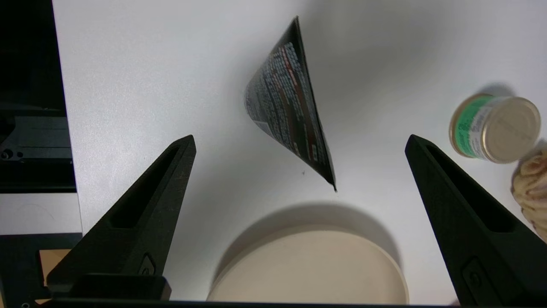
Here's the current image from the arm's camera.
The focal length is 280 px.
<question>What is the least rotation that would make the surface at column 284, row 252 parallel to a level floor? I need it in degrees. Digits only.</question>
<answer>3</answer>
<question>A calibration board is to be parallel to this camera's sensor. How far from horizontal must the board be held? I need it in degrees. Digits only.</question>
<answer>17</answer>
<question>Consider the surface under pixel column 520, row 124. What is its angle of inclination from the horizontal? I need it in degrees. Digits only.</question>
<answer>1</answer>
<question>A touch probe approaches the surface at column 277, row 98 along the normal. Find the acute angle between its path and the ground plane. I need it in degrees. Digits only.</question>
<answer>16</answer>
